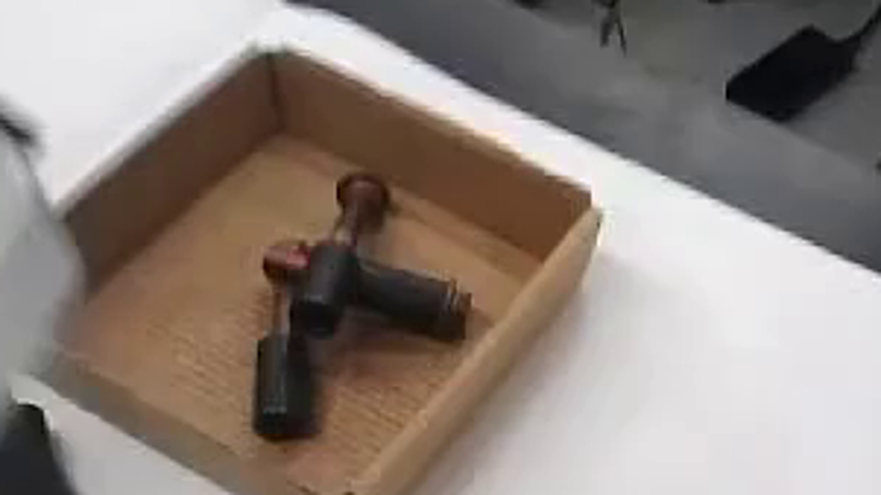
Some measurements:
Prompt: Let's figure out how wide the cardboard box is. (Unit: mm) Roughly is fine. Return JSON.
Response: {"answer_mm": 155}

